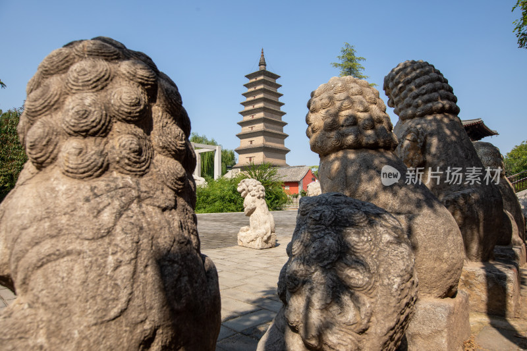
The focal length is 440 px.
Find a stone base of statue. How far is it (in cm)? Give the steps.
Position in the image: (492, 288)
Opposite edges: (463, 267), (519, 307)
Apparent span = sqrt((519 - 463)^2 + (307 - 267)^2) = 69 px
Actual span: about 59.7 cm
Distance = focal length * actual span / apparent span = 440 * 59.7 / 69 = 380.7 cm
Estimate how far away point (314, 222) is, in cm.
281.8
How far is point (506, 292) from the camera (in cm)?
376.3
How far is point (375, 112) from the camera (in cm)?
350.7
